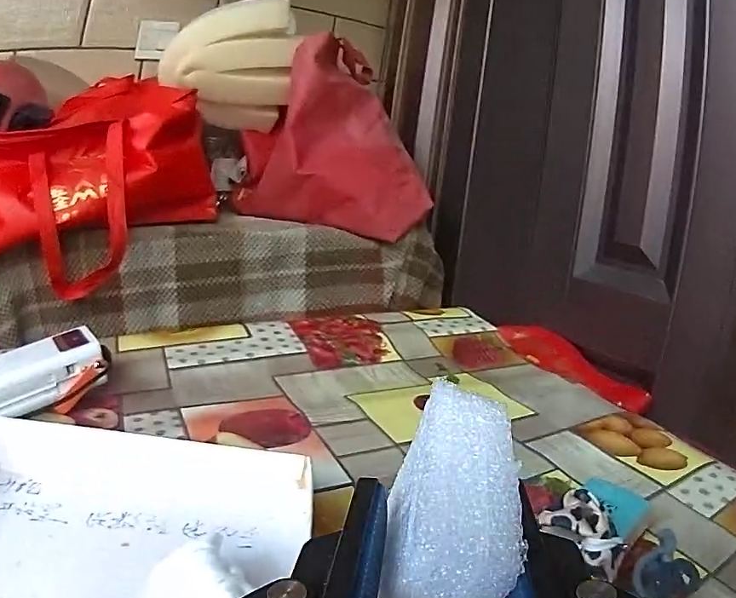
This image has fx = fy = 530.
The z-distance from the camera to point (x=341, y=518) is 12.5 inches.
The z-distance from the camera to point (x=399, y=577) is 3.2 inches.
The z-distance from the camera to point (x=570, y=261) is 36.1 inches.
